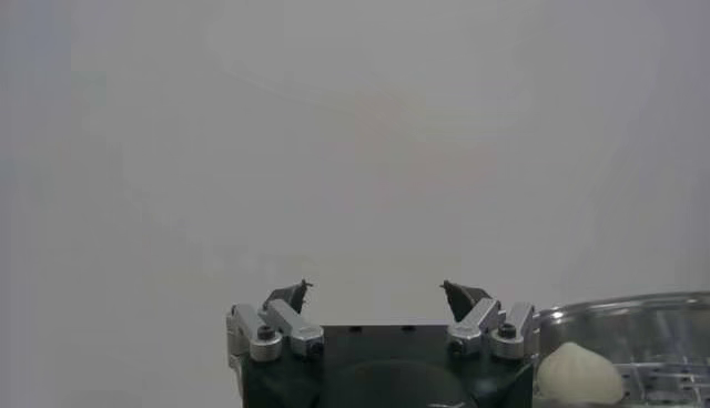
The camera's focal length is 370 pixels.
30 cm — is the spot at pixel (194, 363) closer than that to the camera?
no
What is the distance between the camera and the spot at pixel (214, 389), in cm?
51 cm
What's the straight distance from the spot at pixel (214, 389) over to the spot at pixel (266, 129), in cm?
38 cm
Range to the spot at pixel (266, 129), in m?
0.53 m
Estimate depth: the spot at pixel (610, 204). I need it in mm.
595 mm
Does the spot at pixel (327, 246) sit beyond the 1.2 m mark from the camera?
no
